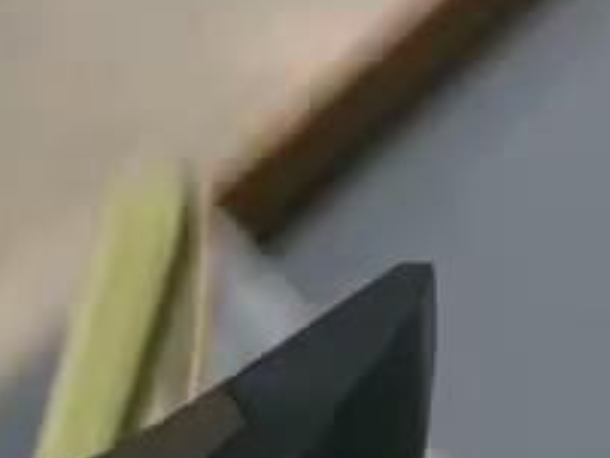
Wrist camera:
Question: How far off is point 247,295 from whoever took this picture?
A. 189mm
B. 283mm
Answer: B

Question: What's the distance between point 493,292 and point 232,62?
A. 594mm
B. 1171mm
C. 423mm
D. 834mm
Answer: B

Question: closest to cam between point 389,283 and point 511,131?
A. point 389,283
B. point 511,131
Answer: A

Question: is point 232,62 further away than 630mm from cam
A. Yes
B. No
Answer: A

